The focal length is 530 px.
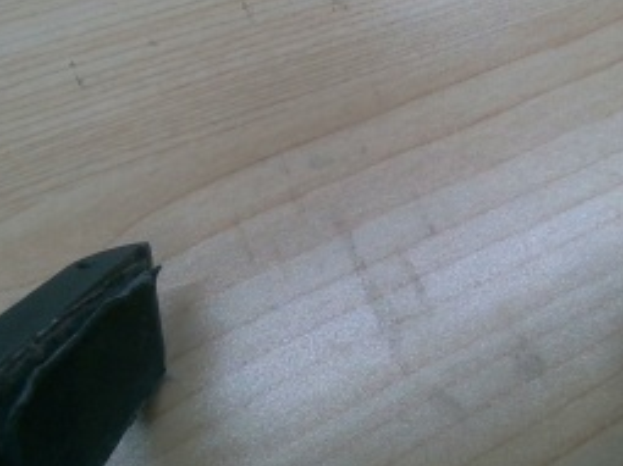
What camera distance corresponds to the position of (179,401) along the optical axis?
0.096 m

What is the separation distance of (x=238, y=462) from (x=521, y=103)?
9.3 centimetres

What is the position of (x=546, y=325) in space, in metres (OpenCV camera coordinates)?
(0.044, 0.017, 0.095)

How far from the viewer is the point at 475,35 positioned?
0.401ft

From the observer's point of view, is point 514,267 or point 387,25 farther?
point 387,25

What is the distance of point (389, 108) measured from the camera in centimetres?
11.6

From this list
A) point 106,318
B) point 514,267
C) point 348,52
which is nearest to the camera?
point 106,318

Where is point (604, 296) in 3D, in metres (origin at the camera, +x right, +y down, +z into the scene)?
(0.056, 0.012, 0.096)

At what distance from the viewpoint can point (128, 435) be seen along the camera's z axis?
0.312 ft

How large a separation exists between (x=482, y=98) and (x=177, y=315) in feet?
0.260

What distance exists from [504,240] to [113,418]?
75 mm

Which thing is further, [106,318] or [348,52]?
[348,52]

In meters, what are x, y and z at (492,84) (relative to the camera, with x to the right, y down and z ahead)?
(0.041, -0.034, 0.116)

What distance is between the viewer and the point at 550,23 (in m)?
0.122

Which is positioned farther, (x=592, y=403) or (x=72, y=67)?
(x=72, y=67)

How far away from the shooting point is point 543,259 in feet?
0.327

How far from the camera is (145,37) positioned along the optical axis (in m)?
0.130

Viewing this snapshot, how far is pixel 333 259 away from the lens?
10.4 centimetres

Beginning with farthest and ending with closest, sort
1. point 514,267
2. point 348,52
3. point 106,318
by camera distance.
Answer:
point 348,52, point 514,267, point 106,318

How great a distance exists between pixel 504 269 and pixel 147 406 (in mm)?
70

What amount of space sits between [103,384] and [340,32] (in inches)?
3.67

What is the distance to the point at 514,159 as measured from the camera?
109mm

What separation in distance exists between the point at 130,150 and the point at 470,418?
88 millimetres
